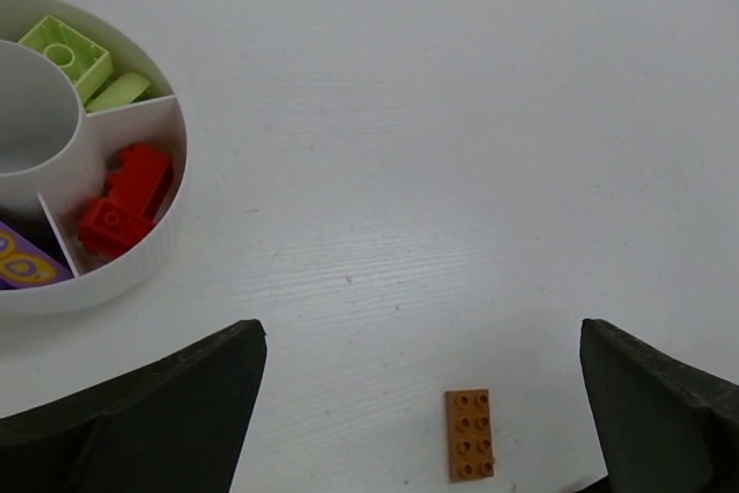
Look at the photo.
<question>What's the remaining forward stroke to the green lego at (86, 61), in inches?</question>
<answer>Roughly 6.8 in.</answer>
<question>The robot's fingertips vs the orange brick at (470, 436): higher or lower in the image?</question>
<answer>Higher.</answer>
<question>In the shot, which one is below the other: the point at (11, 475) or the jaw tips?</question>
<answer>The point at (11, 475).</answer>
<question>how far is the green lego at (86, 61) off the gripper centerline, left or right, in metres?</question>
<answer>Left 0.175 m.</answer>
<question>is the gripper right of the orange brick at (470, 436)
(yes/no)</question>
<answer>No.</answer>
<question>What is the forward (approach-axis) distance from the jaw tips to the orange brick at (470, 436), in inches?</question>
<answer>Roughly 2.8 in.</answer>
